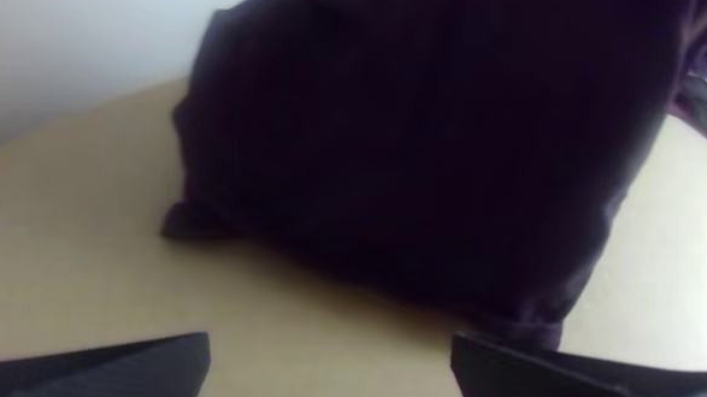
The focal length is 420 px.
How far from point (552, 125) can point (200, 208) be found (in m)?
0.206

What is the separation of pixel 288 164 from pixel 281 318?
0.086m

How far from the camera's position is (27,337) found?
0.654ft

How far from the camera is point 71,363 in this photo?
2.06 inches

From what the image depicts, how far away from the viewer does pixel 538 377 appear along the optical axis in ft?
0.220

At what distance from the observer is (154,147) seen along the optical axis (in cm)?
32.3

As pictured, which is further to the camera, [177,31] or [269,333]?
[177,31]

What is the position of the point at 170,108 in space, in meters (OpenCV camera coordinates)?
(-0.172, -0.089, 0.362)

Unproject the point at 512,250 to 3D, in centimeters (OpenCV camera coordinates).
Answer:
(7.6, 2.4, 18.7)

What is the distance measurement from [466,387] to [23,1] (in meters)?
0.546

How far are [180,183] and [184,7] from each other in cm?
28.6

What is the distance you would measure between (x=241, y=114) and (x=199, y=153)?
0.130 ft

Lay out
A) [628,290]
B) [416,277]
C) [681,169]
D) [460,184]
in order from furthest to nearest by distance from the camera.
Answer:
1. [681,169]
2. [628,290]
3. [416,277]
4. [460,184]

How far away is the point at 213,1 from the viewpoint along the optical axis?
0.462 m

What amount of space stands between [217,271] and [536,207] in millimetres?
184

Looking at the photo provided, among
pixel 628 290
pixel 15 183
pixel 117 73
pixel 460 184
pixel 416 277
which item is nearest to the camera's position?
pixel 460 184

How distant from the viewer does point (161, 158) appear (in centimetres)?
31.4

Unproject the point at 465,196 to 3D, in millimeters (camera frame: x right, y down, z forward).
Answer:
(52, -1, 189)

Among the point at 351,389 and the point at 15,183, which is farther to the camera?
the point at 15,183

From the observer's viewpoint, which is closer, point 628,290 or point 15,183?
point 628,290

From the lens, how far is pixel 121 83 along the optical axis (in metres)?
0.471

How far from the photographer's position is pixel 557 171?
166mm

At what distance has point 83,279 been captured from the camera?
233 mm
